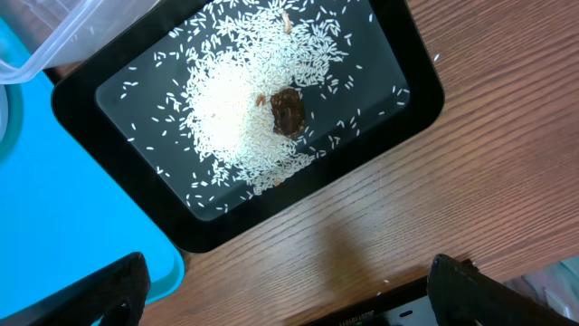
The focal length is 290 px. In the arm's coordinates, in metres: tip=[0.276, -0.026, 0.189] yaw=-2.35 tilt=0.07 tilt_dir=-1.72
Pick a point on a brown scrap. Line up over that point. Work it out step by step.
Brown scrap: pixel (289, 110)
Where the gripper would land: (276, 125)
Offset right in the picture ~ 0.011 m
Offset up in the picture ~ 0.014 m
Picture right, in the arm's axes = (cos(yaw), sin(yaw)) = (cos(-2.35), sin(-2.35)) = (-0.703, -0.711)
Picture up, in the arm's axes = (-sin(yaw), cos(yaw)) = (0.711, -0.703)
Move = offset right * picture right + offset up * picture up = 0.011 * (-0.703, -0.711) + 0.014 * (0.711, -0.703) = (0.002, -0.018) m
Goal = tip + move = (0.276, -0.026) + (0.002, -0.018) = (0.278, -0.044) m
Distance to move = sqrt(0.002**2 + (-0.018)**2) = 0.018 m
Lined up already (within 0.02 m)? 0.018 < 0.02, so yes
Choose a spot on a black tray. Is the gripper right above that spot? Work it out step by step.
Black tray: pixel (108, 91)
Where the gripper would land: (276, 125)
Offset right in the picture ~ -0.149 m
Offset up in the picture ~ 0.029 m
Picture right, in the arm's axes = (cos(yaw), sin(yaw)) = (cos(-2.35), sin(-2.35)) = (-0.703, -0.711)
Picture up, in the arm's axes = (-sin(yaw), cos(yaw)) = (0.711, -0.703)
Move = offset right * picture right + offset up * picture up = -0.149 * (-0.703, -0.711) + 0.029 * (0.711, -0.703) = (0.125, 0.086) m
Goal = tip + move = (0.276, -0.026) + (0.125, 0.086) = (0.401, 0.060) m
Distance to move = sqrt(0.125**2 + 0.086**2) = 0.152 m
Lined up (within 0.02 m)? 0.152 >= 0.02, so no
